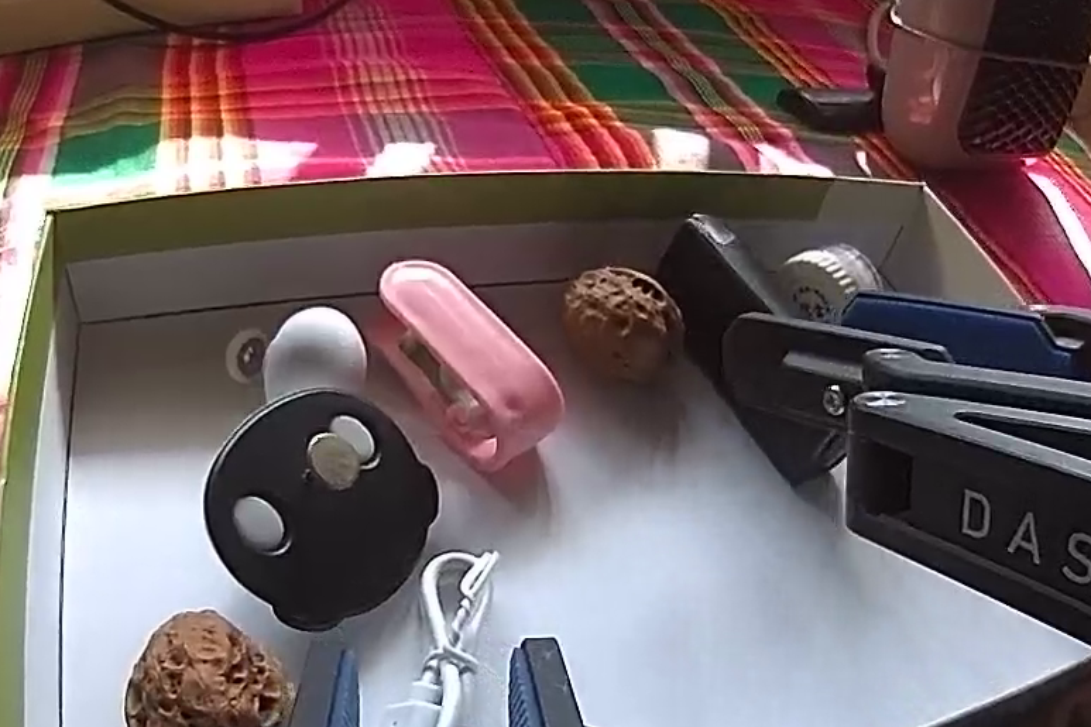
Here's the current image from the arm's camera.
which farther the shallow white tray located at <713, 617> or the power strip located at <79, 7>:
power strip
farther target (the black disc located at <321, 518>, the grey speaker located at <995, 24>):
grey speaker
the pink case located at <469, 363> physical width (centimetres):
2.5
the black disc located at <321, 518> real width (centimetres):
4.1
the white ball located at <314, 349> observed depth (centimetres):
17.1
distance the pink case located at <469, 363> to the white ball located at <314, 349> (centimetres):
3.1
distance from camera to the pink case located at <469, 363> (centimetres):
17.3
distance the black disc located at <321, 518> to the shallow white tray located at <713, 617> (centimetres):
8.0
